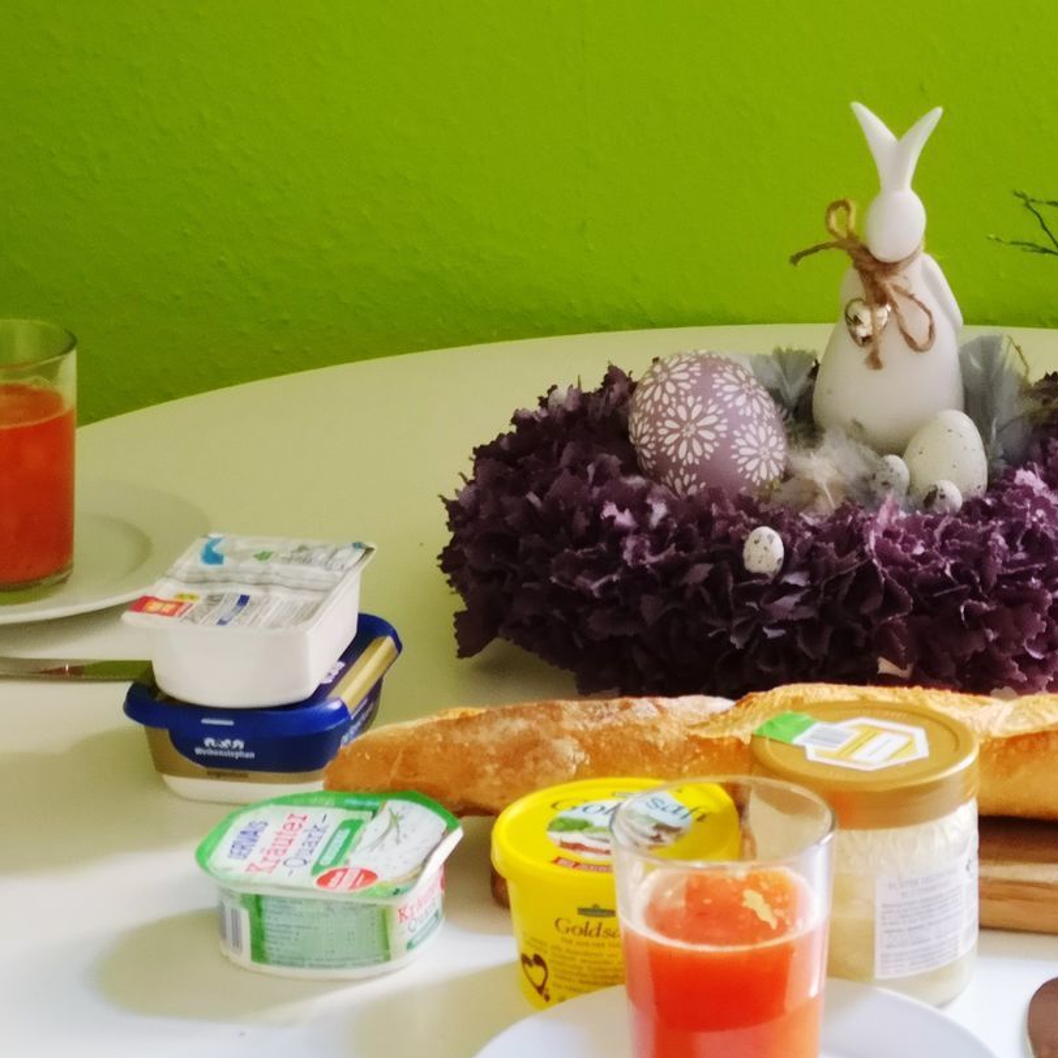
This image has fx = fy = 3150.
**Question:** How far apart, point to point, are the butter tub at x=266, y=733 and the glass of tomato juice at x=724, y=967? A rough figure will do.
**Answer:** Approx. 1 ft

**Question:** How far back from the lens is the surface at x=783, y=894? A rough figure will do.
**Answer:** Approx. 4 ft

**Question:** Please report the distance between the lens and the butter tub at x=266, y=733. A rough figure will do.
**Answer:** Approx. 4 ft

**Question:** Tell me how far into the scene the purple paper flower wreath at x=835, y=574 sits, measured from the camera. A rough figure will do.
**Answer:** Approx. 4 ft

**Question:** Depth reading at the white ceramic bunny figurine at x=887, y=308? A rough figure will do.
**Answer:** Approx. 5 ft

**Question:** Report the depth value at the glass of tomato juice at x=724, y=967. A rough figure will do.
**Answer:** Approx. 4 ft

